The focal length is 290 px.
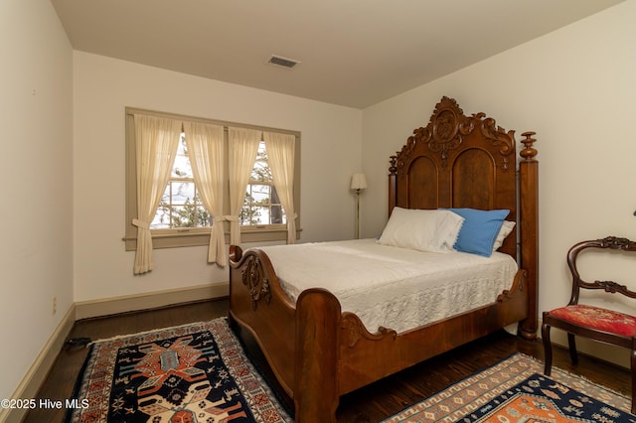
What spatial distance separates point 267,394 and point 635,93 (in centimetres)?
332

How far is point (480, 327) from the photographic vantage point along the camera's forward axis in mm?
2219

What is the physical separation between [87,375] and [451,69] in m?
4.31

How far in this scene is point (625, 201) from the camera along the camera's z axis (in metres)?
2.15

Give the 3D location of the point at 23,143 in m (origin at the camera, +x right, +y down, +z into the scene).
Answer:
(-1.77, -0.41, 1.73)

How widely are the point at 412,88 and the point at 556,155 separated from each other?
1.90 metres

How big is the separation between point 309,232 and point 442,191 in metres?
1.97

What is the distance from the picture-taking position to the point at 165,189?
3375mm

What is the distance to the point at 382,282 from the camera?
5.74ft

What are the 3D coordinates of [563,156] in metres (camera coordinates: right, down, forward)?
(2.11, -0.47, 2.48)

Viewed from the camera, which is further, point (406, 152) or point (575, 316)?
point (406, 152)

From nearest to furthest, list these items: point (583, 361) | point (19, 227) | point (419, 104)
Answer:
point (19, 227)
point (583, 361)
point (419, 104)

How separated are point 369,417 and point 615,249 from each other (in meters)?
2.21

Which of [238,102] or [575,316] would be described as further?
[238,102]

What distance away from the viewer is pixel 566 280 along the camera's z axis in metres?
2.47

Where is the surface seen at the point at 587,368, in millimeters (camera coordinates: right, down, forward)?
(1981, 1157, 2123)

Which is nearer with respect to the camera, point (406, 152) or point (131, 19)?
point (131, 19)

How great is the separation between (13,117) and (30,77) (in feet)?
1.46

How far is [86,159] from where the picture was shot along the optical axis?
300 cm

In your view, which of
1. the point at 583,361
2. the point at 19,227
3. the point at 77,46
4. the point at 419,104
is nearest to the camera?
the point at 19,227

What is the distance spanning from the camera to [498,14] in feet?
7.55

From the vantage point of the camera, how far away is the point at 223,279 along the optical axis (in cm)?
369

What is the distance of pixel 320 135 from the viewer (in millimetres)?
4410
